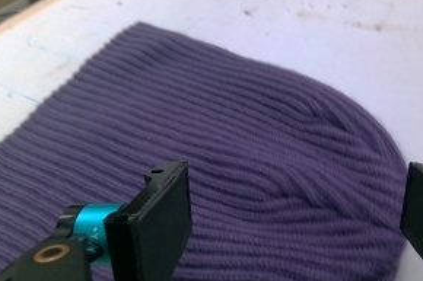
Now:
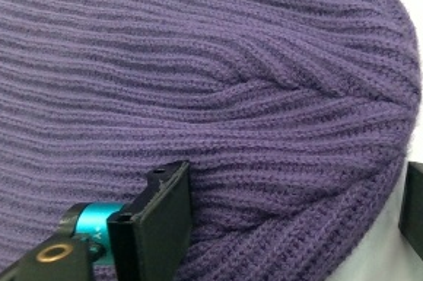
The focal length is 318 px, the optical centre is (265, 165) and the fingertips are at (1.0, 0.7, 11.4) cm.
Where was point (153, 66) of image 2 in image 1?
[223, 176]
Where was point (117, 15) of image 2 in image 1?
[201, 135]
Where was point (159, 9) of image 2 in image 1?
[232, 135]
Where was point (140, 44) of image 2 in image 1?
[216, 159]
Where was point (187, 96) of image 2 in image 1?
[244, 201]
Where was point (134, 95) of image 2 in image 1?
[205, 193]
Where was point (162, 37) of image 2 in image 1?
[232, 157]
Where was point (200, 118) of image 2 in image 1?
[250, 218]
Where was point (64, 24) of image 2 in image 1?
[164, 135]
